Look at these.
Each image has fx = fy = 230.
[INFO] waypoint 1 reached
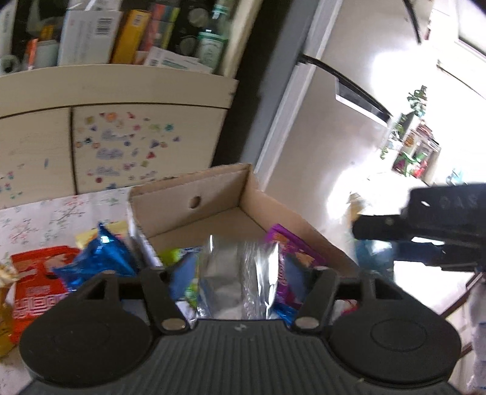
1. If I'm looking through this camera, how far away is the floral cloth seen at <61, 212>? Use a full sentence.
From the lens, the floral cloth seen at <61, 212> is about 264 mm away.
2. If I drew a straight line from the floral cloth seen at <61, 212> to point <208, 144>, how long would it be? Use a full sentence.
The floral cloth seen at <61, 212> and point <208, 144> are 290 mm apart.
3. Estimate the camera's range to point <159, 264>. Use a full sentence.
The distance from the camera to point <159, 264> is 185 mm.
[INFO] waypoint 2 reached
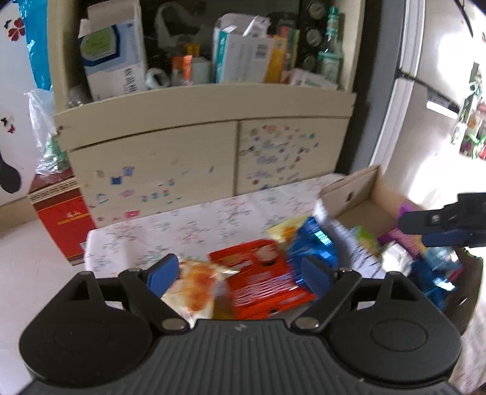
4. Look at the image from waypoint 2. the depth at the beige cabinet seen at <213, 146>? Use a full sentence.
The depth of the beige cabinet seen at <213, 146> is 345 mm.
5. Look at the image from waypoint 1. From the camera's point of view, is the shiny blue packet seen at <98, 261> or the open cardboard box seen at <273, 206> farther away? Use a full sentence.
Looking at the open cardboard box seen at <273, 206> and the shiny blue packet seen at <98, 261>, the one further back is the open cardboard box.
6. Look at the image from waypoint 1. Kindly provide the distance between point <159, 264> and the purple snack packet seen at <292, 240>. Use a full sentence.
The Euclidean distance from point <159, 264> to the purple snack packet seen at <292, 240> measures 182 mm.
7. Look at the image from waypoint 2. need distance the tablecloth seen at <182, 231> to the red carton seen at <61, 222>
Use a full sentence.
The real-world distance between the tablecloth seen at <182, 231> and the red carton seen at <61, 222> is approximately 399 mm.
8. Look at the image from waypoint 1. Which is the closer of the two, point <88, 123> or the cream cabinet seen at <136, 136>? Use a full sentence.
Between the cream cabinet seen at <136, 136> and point <88, 123>, the nearer to the camera turns out to be point <88, 123>.
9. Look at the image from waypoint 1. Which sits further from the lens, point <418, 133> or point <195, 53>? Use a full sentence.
Given point <195, 53> and point <418, 133>, the farther one from the lens is point <418, 133>.
